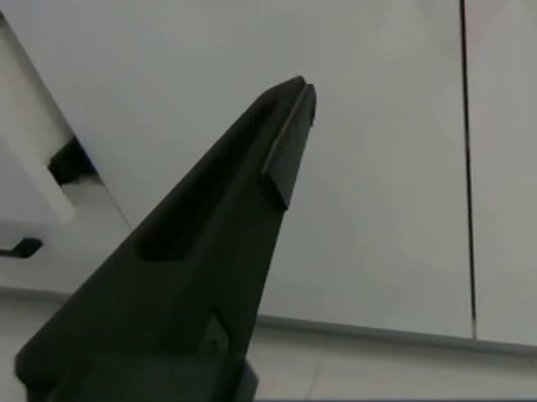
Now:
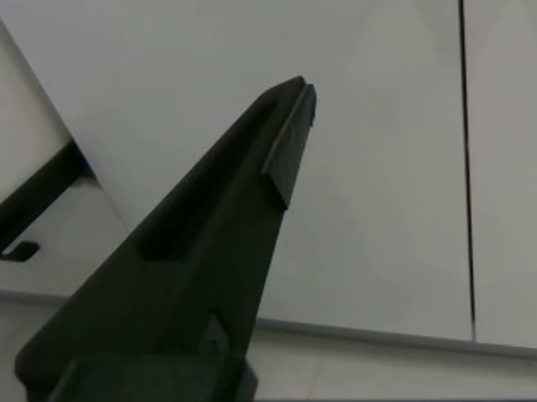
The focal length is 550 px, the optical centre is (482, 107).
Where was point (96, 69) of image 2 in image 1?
[98, 67]
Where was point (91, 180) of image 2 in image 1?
[93, 177]
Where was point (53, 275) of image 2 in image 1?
[55, 272]
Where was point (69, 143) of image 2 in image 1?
[72, 140]
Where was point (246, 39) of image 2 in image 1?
[248, 37]
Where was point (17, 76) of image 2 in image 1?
[20, 74]
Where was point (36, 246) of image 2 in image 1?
[38, 242]
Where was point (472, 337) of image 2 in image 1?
[472, 334]
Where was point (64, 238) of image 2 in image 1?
[67, 234]
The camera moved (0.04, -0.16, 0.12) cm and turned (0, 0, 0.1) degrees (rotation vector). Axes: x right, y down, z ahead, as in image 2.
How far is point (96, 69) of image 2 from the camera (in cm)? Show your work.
In image 1: (98, 67)
Lens distortion: small
With the camera's turn undone = (98, 67) rotated by (0, 0, -0.1) degrees = (98, 68)
Disparity in x = 98 - 96 = 2 px, too small to triangulate
Depth ≈ 47.8 cm
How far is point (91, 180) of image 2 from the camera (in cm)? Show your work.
In image 1: (93, 177)
Lens distortion: small
With the camera's turn undone = (93, 177) rotated by (0, 0, -0.1) degrees = (93, 178)
Disparity in x = 93 - 91 = 2 px, too small to triangulate
Depth ≈ 57.9 cm
